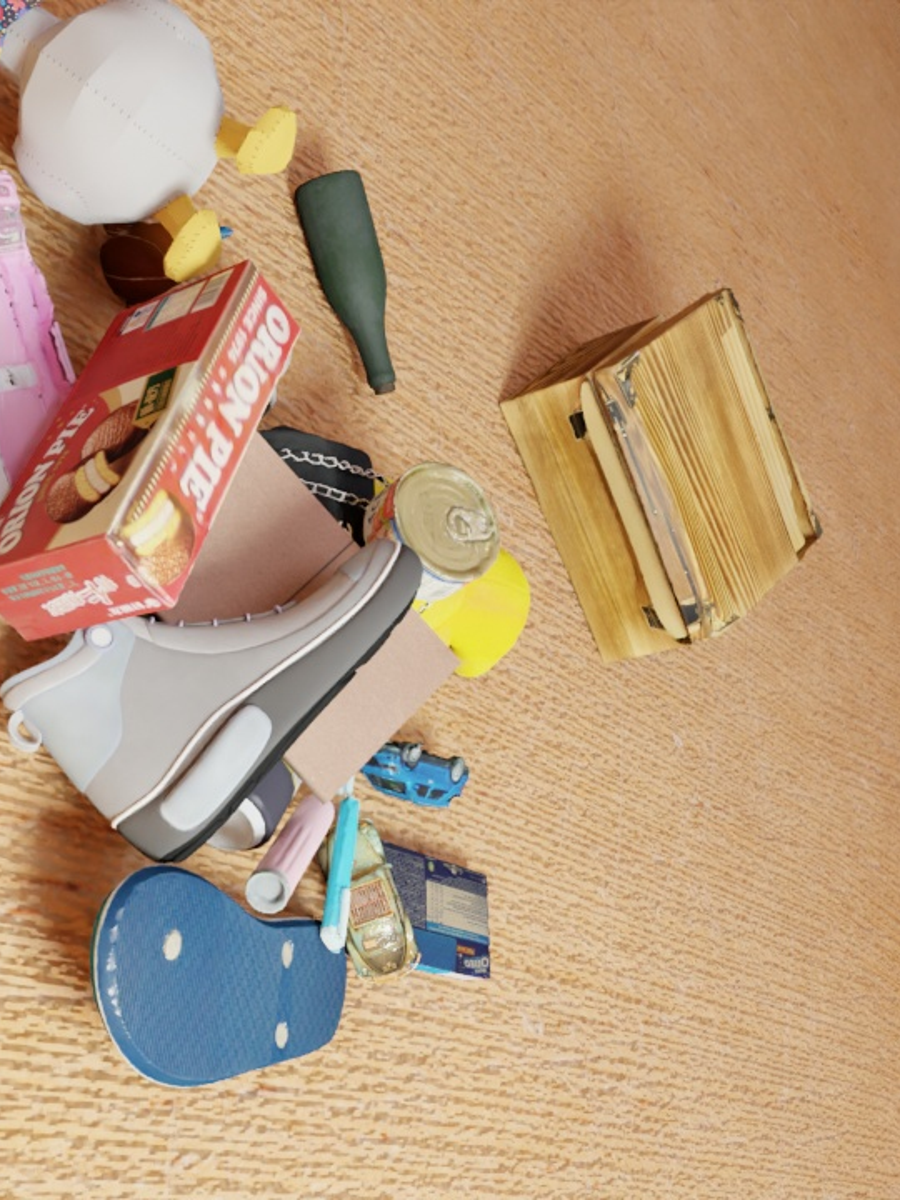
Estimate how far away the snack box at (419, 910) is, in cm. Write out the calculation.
Endpoints: (366, 822), (367, 977)
Real span ≈ 11.3 cm
Span in pixels = sqrt((367 - 366)^2 + (977 - 822)^2) = 155 px
Focal length ≈ 1530 px
Depth = focal length * real span / span in pixels = 1530 * 11.3 / 155 = 111.5 cm
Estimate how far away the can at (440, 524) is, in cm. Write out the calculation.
Endpoints: (394, 480), (476, 580)
Real span ≈ 8.6 cm
Span in pixels = sqrt((476 - 394)^2 + (580 - 480)^2) = 129 px
Depth = focal length * real span / span in pixels = 1530 * 8.6 / 129 = 102.0 cm
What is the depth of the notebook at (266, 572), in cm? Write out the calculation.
Endpoints: (212, 523), (398, 732)
Real span ≈ 17.8 cm
Span in pixels = sqrt((398 - 212)^2 + (732 - 523)^2) = 280 px
Depth = focal length * real span / span in pixels = 1530 * 17.8 / 280 = 97.3 cm
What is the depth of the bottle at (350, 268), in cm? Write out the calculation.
Endpoints: (323, 175), (384, 394)
Real span ≈ 18.0 cm
Span in pixels = sqrt((384 - 323)^2 + (394 - 175)^2) = 227 px
Depth = focal length * real span / span in pixels = 1530 * 18.0 / 227 = 121.3 cm
